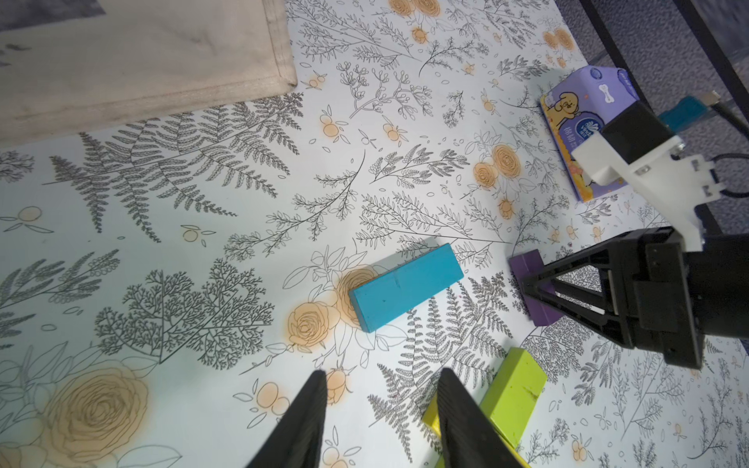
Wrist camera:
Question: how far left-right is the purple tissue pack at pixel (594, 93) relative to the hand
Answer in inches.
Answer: Best guess: 9.3 inches right.

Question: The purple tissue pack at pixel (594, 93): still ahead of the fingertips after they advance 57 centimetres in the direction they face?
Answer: no

